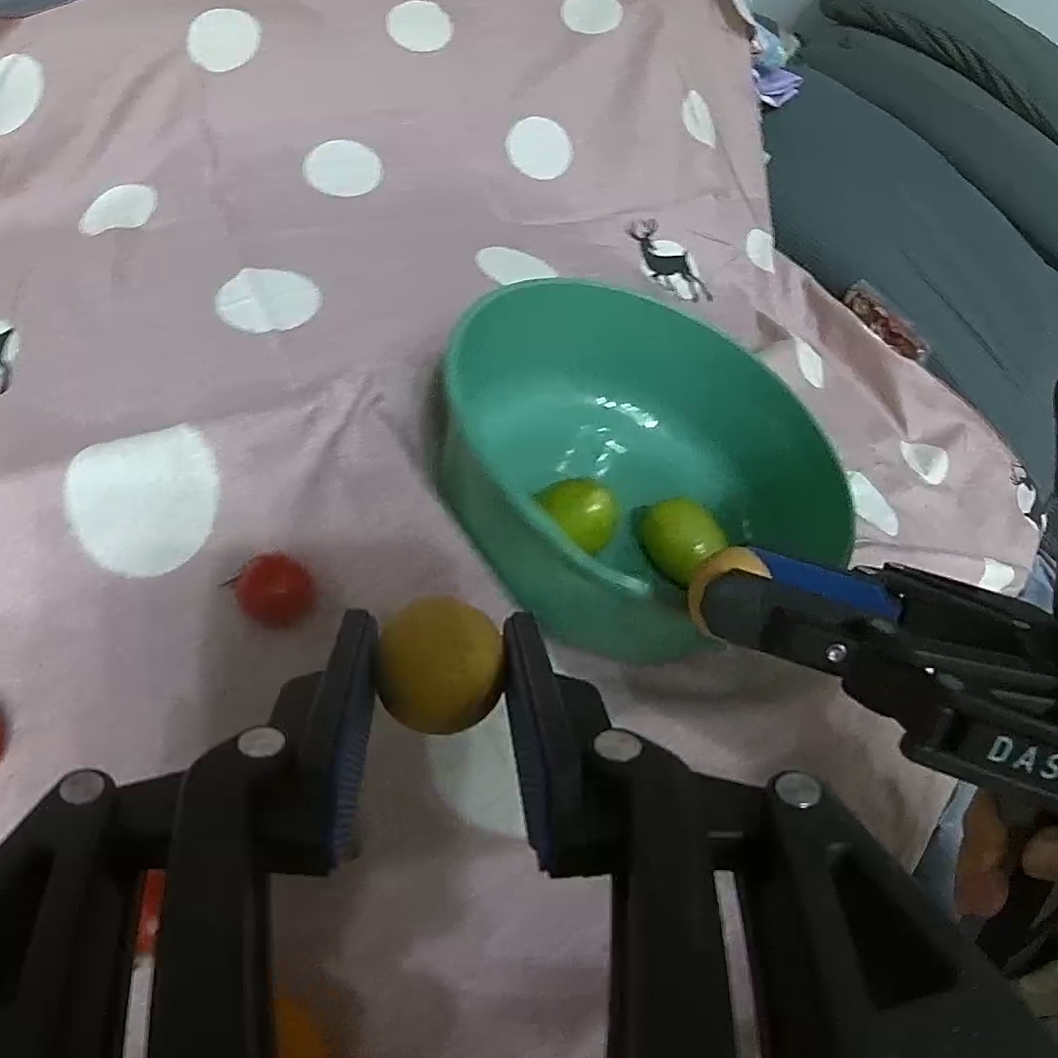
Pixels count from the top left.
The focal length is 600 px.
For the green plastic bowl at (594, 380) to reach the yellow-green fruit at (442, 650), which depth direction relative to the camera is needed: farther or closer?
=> closer
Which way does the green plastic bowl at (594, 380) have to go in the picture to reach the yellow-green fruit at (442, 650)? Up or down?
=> down
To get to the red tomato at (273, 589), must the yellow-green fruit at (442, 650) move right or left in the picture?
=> left
